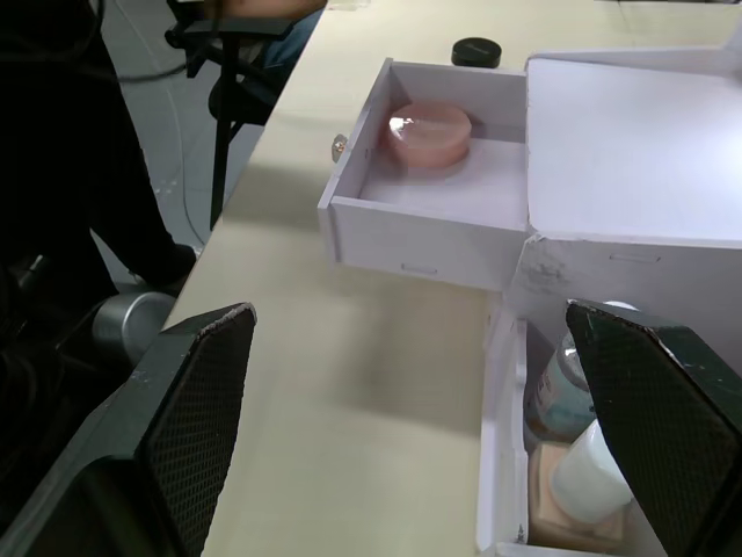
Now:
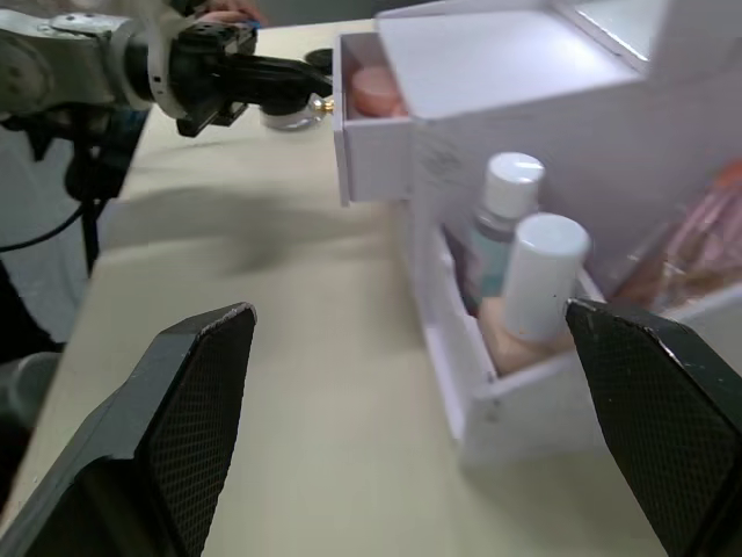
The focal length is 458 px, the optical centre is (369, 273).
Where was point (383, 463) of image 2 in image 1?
[404, 538]
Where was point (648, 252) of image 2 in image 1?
out of view
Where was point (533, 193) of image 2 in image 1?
hidden
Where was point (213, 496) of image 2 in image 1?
on the gripper
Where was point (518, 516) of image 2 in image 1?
out of view
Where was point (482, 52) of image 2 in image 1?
[634, 142]
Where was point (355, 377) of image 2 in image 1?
[403, 438]
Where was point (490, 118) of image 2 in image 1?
[612, 250]
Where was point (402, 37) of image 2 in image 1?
[554, 95]
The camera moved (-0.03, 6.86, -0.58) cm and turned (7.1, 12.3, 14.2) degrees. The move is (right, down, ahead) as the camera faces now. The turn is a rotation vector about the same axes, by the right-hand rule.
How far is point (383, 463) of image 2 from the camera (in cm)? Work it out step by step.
In image 1: (404, 538)
Lens distortion: small
With the camera's turn undone = (404, 538) rotated by (-7.1, -12.3, -14.2) degrees = (381, 611)
Shift in y = 611 - 463 = 148 px
Pixels from centre = 611 - 273 = 338 px
Depth = (focal length * move down - pixels from centre * move ahead) / shift = (458 * 6.86 - 338 * (-0.58)) / 148 = (3141.88 - (-196.04)) / 148 = 3337.92 / 148 = 22.6 cm
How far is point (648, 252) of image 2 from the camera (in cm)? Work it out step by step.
In image 1: out of view, so can't triangulate
Estimated depth ~ 26.3 cm
